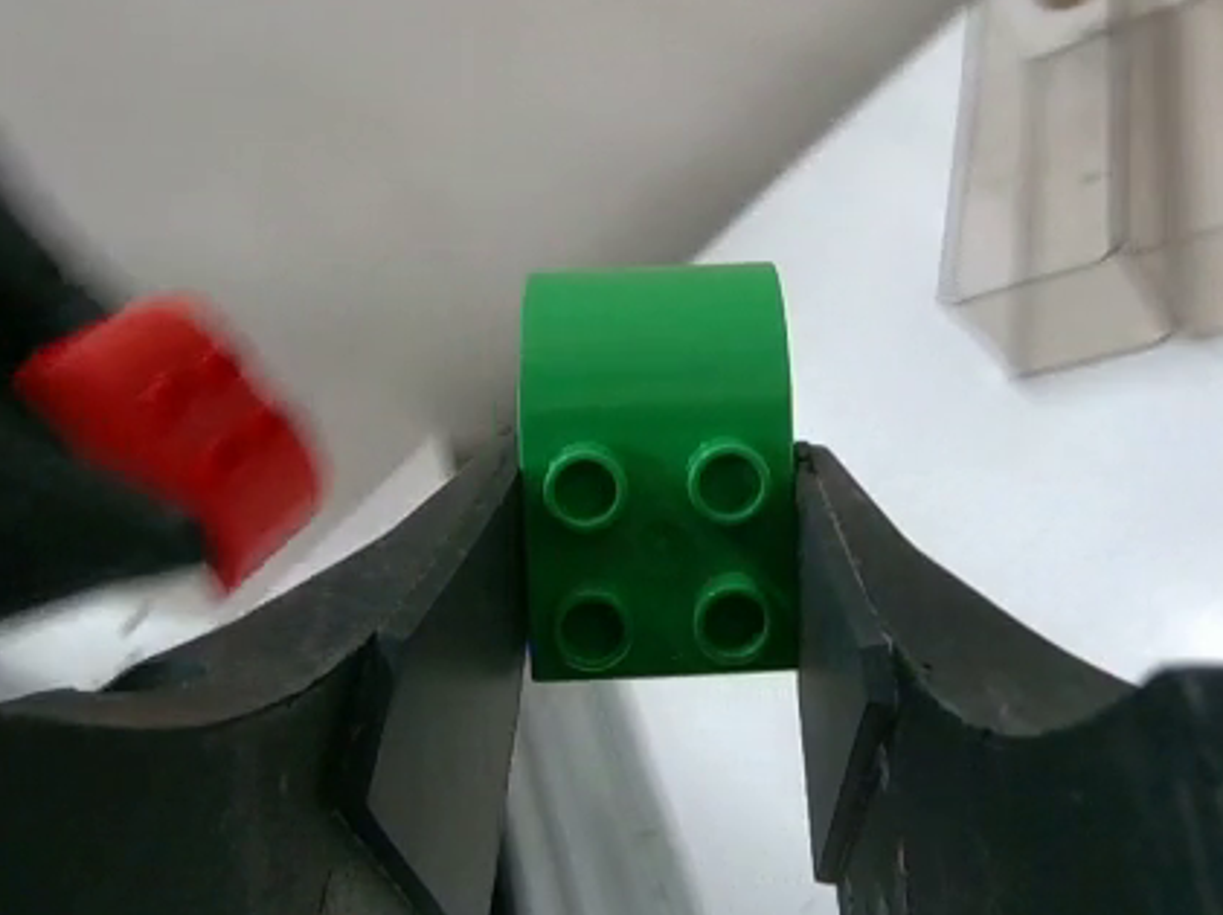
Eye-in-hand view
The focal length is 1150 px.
Find the true width of the red lego at (143, 390). [centimeters]
Answer:
3.1
Need the red lego at (143, 390)'s length. [centimeters]
Answer:
6.1
